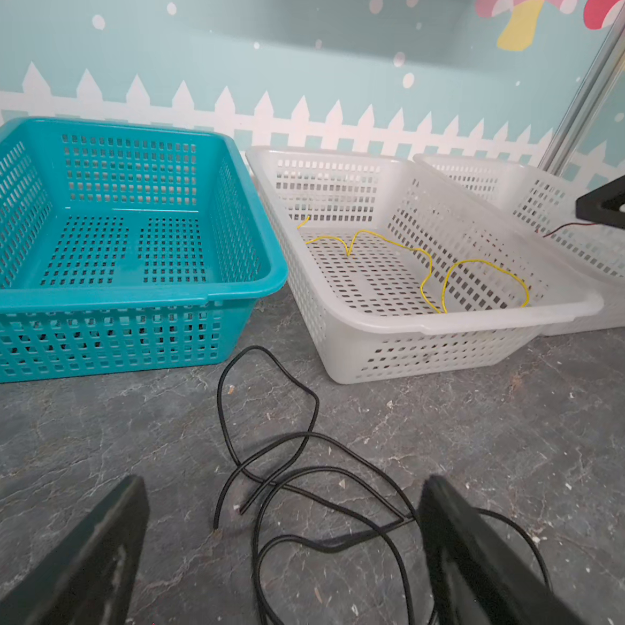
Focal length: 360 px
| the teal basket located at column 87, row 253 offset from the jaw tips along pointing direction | 33.3 centimetres |
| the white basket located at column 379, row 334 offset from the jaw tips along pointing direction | 15.0 centimetres |
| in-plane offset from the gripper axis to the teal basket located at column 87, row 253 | left by 22.1 centimetres, down by 6.2 centimetres |
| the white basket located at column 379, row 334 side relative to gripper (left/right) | right |
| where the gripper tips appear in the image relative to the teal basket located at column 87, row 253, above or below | below |
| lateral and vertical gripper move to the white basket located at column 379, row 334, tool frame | right by 7.1 centimetres, down by 4.9 centimetres |
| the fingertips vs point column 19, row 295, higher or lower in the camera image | lower |
